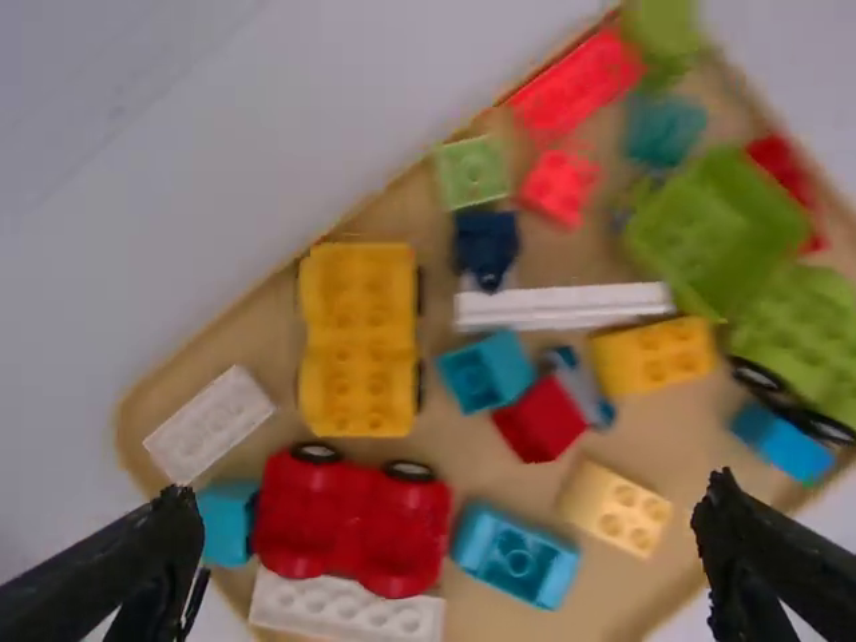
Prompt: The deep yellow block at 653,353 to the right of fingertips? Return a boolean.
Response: true

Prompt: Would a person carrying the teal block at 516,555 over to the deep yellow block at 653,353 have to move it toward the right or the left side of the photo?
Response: right

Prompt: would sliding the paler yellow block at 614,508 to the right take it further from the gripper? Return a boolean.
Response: true

